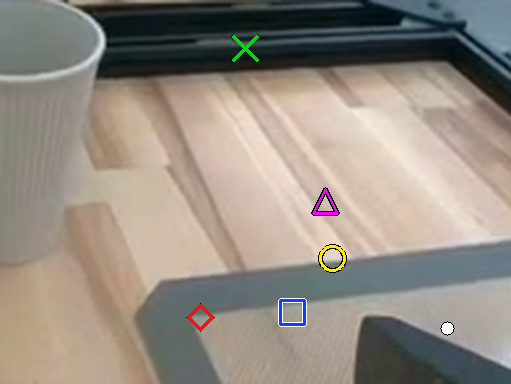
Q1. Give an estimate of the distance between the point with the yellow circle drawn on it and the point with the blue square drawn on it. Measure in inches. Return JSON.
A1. {"estimate_in": 2.0}

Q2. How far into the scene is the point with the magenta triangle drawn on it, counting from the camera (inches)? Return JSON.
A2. {"estimate_in": 19.2}

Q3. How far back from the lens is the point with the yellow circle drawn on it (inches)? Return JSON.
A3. {"estimate_in": 17.6}

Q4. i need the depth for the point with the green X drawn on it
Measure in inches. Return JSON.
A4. {"estimate_in": 23.2}

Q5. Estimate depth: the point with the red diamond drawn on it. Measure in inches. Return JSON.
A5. {"estimate_in": 15.4}

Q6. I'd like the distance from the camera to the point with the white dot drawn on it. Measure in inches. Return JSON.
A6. {"estimate_in": 16.6}

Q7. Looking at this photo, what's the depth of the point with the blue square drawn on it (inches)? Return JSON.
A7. {"estimate_in": 16.0}

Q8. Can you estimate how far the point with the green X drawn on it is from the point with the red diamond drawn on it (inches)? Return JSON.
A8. {"estimate_in": 10.0}

